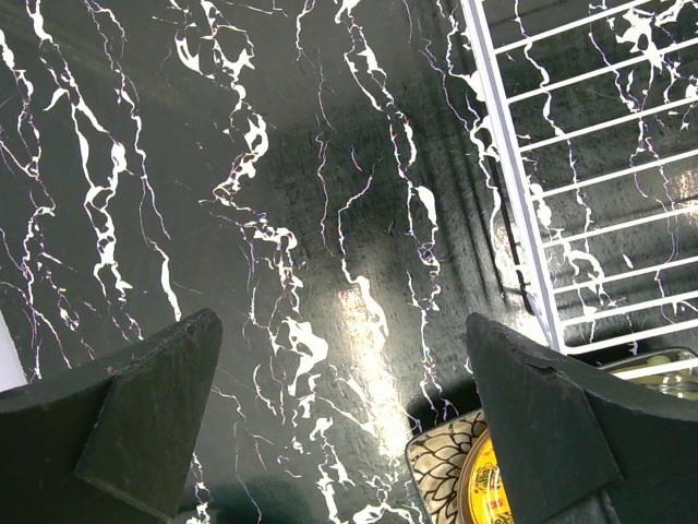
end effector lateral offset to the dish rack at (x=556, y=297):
13.7 cm right
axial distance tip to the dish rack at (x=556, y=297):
8.4 cm
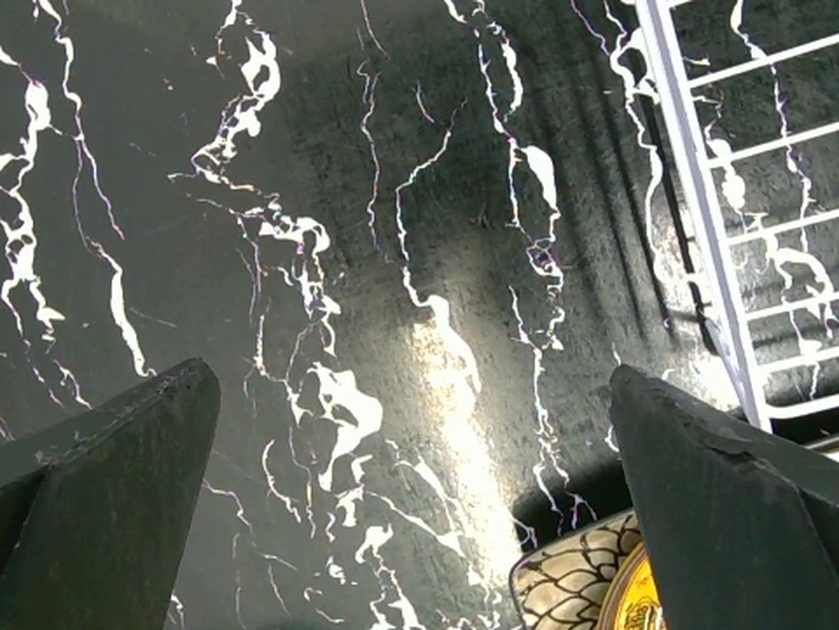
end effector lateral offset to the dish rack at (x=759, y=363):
13.7 cm right
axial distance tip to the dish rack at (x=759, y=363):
7.4 cm
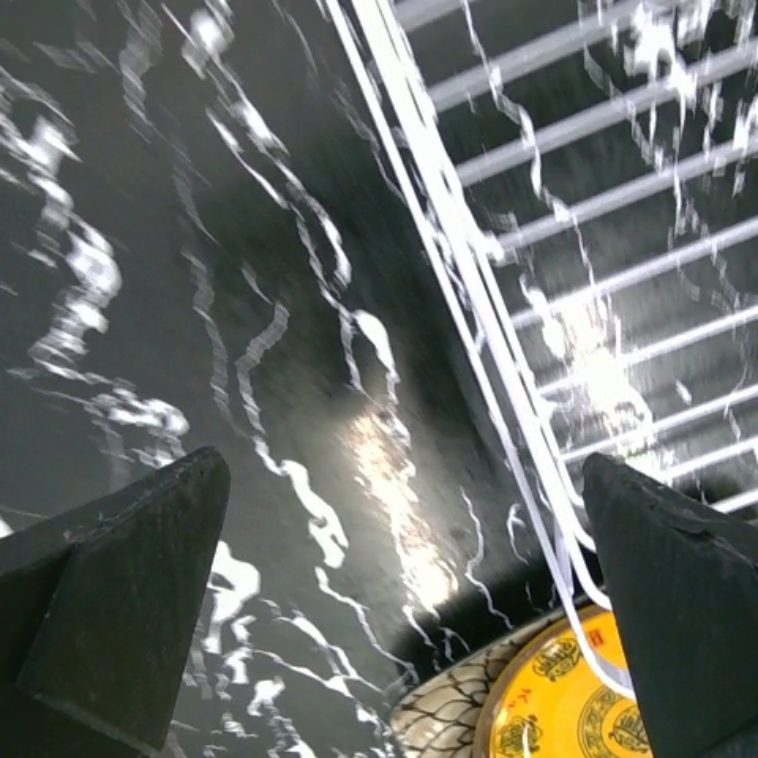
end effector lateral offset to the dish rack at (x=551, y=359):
5.9 cm right
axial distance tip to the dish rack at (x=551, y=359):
9.6 cm
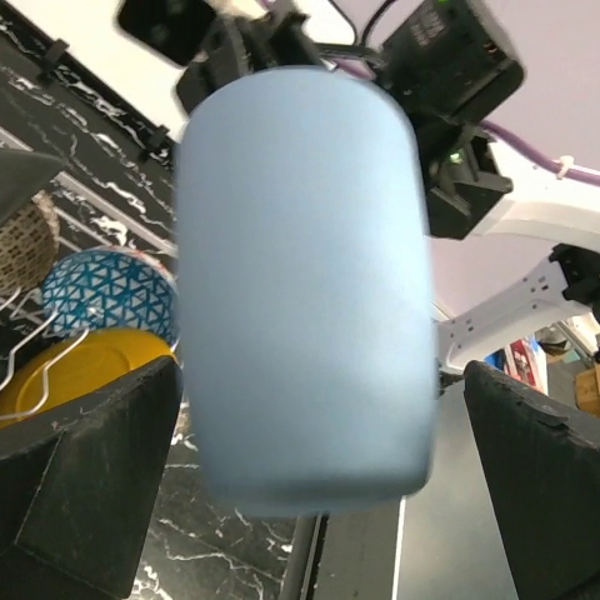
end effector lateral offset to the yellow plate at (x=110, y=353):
17.7 cm left
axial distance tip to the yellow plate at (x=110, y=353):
14.1 cm
